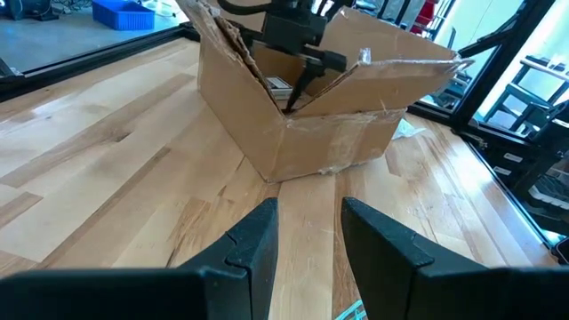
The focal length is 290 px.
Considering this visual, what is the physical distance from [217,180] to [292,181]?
95mm

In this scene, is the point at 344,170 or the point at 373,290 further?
the point at 344,170

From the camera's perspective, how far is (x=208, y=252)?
6.5 centimetres

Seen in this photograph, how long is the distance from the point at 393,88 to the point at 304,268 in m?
0.20

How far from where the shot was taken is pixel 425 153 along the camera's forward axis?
568 mm

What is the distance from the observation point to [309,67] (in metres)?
0.38

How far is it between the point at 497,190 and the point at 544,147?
1.272 feet

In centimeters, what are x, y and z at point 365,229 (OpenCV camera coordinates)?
(2.2, 1.9, 8.2)

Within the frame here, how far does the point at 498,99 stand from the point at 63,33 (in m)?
3.99

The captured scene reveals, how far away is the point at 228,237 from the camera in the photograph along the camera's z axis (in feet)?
0.23

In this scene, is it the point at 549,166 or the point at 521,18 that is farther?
the point at 549,166

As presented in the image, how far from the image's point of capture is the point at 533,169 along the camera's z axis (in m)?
0.78

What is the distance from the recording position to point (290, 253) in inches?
10.85

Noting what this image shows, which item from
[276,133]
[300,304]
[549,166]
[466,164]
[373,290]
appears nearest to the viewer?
[373,290]

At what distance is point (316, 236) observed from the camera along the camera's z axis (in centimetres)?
30.2

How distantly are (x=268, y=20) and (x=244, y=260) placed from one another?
31.9 cm

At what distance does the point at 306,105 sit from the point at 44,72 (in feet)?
1.24

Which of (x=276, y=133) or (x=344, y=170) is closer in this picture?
(x=276, y=133)

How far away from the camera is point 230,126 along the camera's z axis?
409 mm

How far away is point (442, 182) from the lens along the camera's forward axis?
1.587ft

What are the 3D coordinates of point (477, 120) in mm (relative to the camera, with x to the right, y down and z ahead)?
(510, -114, 762)

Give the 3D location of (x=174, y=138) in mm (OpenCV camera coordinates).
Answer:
(-147, -33, 377)

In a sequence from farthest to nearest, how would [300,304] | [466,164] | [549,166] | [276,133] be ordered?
[549,166] → [466,164] → [276,133] → [300,304]
